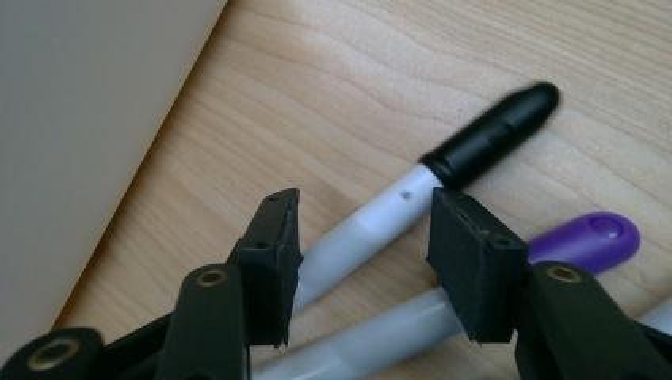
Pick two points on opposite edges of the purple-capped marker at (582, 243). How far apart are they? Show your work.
True size ~ 1.6 cm
Edge pixels: (571, 220), (596, 273)
Apparent size = sqrt((596 - 571)**2 + (273 - 220)**2) = 59 px
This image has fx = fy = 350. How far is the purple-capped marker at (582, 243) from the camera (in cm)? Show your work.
Depth = focal length * true size / apparent size = 350 * 1.6 / 59 = 9.5 cm
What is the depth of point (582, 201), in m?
0.111
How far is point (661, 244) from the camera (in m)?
0.105
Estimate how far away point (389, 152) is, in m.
0.123
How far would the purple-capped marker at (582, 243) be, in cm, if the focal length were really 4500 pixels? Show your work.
Depth = focal length * true size / apparent size = 4500 * 1.6 / 59 = 122.0 cm
